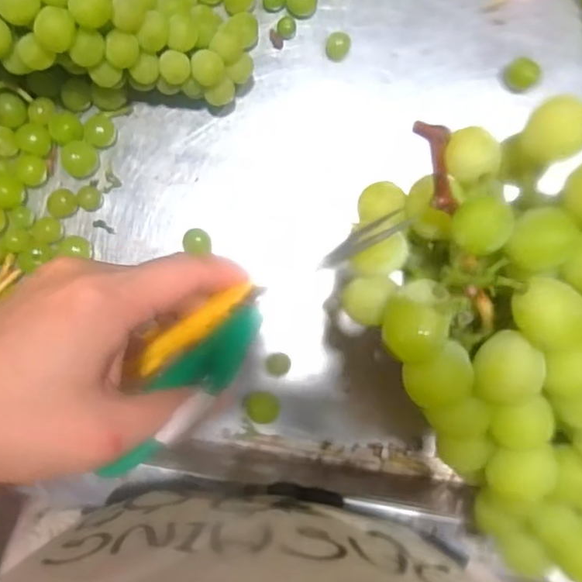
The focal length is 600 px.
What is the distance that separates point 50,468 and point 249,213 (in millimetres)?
301

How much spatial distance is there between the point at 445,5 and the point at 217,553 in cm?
43.5

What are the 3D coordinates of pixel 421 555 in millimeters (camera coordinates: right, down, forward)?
(60, 122, 286)

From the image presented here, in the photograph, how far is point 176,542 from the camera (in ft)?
0.70

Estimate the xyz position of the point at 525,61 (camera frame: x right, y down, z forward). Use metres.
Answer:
(0.181, -0.179, 0.468)

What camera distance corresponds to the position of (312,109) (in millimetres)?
471

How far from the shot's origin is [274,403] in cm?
45.5

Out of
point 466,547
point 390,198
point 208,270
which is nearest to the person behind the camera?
point 208,270

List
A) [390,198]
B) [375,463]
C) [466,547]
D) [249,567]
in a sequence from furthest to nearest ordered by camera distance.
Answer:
[375,463] > [466,547] > [390,198] > [249,567]

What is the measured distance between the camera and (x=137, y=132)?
0.47 m

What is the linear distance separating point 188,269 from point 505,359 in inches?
5.00

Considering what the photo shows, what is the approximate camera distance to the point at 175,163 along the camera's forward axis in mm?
467

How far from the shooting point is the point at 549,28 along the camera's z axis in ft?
1.61

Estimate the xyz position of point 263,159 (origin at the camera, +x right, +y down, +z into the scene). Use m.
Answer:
(-0.022, -0.105, 0.469)

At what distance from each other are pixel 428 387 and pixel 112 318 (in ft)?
0.41

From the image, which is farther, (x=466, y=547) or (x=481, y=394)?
(x=466, y=547)

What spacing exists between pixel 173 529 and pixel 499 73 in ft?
1.38

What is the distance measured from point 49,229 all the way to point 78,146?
7.0cm

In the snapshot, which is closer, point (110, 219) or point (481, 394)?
point (481, 394)

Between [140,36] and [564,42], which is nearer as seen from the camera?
[140,36]

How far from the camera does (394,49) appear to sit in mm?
469

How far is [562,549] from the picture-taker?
0.920 feet

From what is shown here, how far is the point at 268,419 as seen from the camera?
0.45 metres
